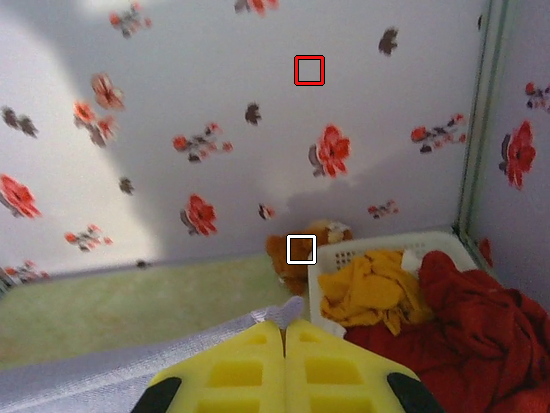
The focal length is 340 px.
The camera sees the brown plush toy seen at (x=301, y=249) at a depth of 65.8 cm.
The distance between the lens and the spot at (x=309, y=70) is 60.1 cm.
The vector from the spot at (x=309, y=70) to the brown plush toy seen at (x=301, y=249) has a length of 33.6 cm.
